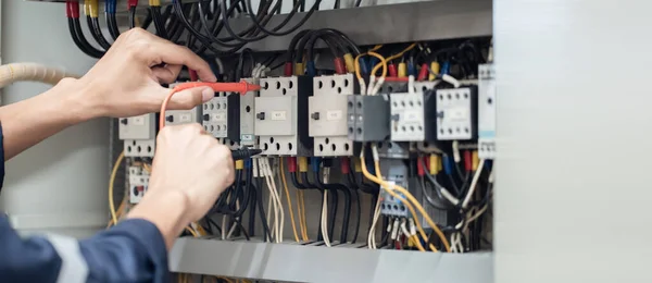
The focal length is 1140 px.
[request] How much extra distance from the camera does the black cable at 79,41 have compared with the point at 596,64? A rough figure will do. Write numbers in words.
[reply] Thirty-three centimetres
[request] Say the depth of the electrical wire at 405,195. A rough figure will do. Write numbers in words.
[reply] One hundred twenty-nine centimetres
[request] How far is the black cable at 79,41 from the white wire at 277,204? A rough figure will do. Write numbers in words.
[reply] Thirty-three centimetres
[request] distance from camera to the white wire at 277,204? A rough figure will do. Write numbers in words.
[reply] One hundred forty-six centimetres
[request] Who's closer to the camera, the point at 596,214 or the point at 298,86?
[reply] The point at 596,214
